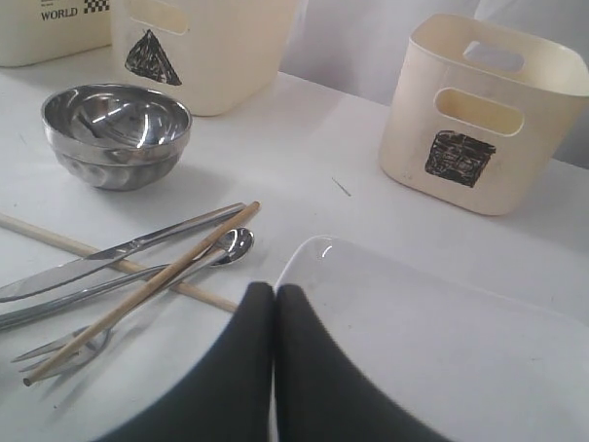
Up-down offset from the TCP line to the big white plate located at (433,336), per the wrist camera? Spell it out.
one hundred fifty-one millimetres down

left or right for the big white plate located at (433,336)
right

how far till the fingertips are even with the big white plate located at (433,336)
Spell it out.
one hundred eighty-seven millimetres

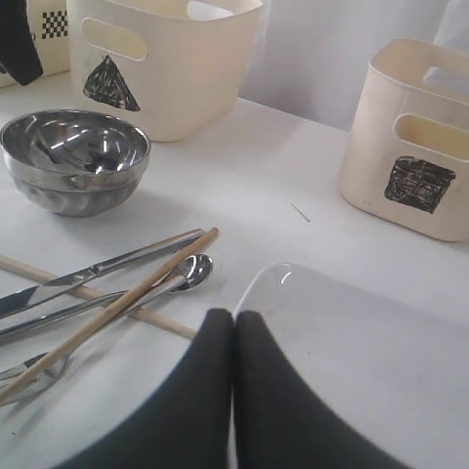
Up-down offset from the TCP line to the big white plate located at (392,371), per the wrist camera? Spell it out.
one hundred fifty-two millimetres down

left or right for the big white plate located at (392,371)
right

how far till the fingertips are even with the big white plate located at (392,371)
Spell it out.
one hundred seventy-nine millimetres

